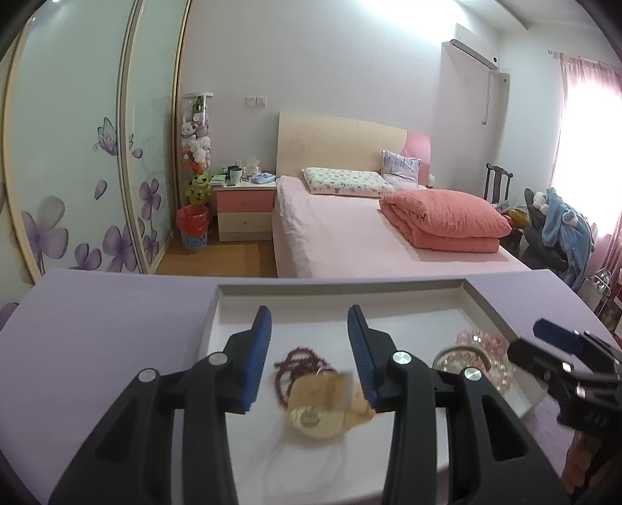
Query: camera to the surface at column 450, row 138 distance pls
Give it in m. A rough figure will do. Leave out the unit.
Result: 2.1
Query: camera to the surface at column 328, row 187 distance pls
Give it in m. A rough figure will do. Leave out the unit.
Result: 1.7
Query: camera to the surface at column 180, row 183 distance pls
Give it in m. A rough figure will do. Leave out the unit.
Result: 1.8
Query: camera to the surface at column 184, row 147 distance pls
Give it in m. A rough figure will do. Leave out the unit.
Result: 1.6
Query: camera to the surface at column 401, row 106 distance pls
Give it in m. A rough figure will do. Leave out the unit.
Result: 1.9
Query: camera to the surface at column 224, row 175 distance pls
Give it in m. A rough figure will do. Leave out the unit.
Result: 1.8
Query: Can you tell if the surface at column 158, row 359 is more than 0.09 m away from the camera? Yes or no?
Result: Yes.
